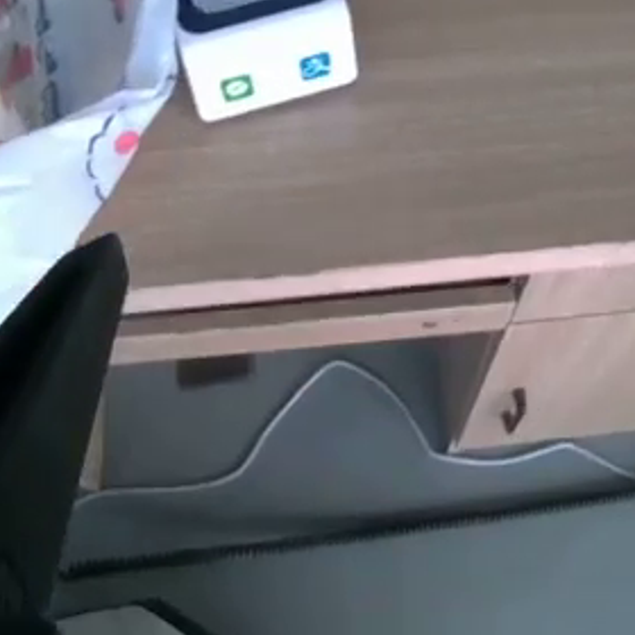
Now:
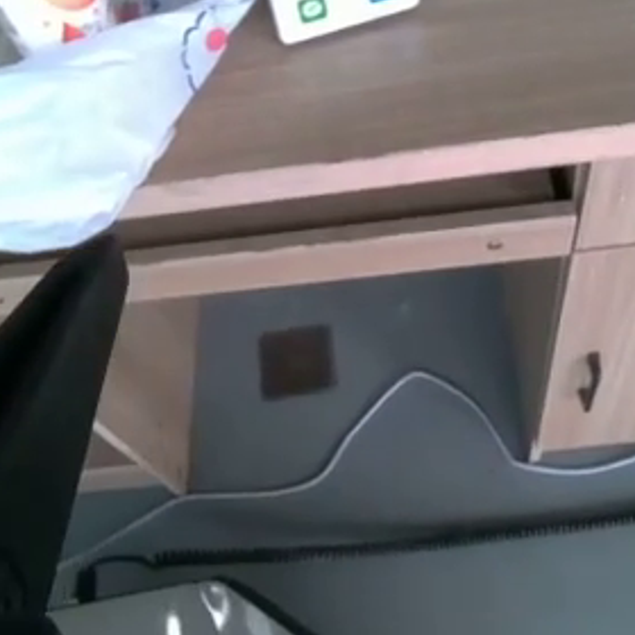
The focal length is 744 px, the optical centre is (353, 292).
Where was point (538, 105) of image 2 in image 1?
[483, 217]
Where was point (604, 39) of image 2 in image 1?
[552, 138]
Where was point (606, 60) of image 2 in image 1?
[554, 164]
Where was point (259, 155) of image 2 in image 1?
[178, 269]
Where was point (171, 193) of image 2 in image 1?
hidden
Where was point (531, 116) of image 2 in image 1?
[475, 231]
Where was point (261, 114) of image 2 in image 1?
[179, 215]
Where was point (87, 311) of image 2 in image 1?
on the gripper
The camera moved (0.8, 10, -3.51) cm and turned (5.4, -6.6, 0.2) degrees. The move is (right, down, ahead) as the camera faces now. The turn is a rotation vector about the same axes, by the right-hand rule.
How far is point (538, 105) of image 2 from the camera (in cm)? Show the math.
Match in image 1: (483, 217)
Lens distortion: small
Without the rotation = (483, 217) rotated by (-5.4, 6.6, -0.2) degrees = (573, 286)
Parallax in y = 286 - 105 = 181 px
Pixels from centre = 286 - 292 = -6 px
Depth = (focal length * move down - pixels from centre * move ahead) / parallax = (744 * 10 - (-6) * (-3.51)) / 181 = (7440 - 21.06) / 181 = 7418.94 / 181 = 41.0 cm
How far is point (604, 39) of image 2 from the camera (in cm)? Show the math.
Match in image 1: (552, 138)
Lens distortion: small
Without the rotation = (552, 138) rotated by (-5.4, 6.6, -0.2) degrees = (643, 205)
Parallax in y = 205 - 39 = 166 px
Pixels from centre = 205 - 292 = -87 px
Depth = (focal length * move down - pixels from centre * move ahead) / parallax = (744 * 10 - (-87) * (-3.51)) / 166 = (7440 - 305.37) / 166 = 7134.63 / 166 = 43.0 cm
